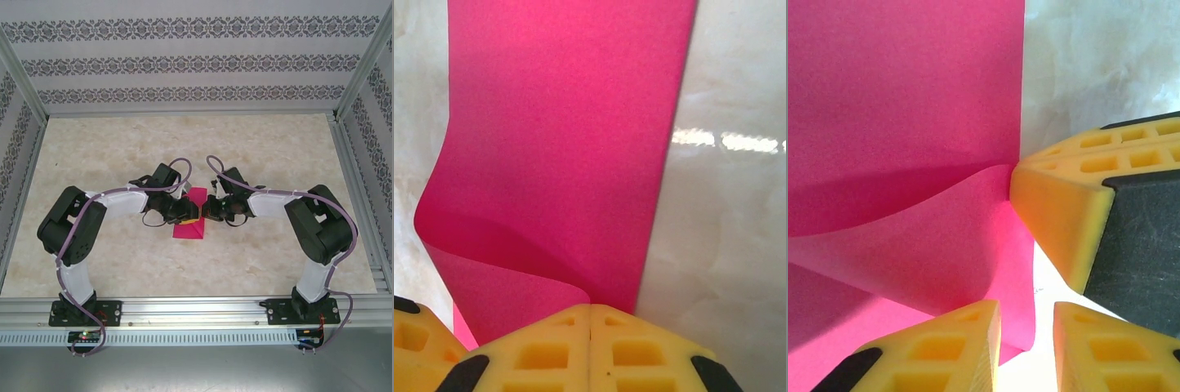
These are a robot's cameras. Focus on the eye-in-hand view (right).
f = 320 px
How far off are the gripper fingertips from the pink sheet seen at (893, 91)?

7 centimeters.

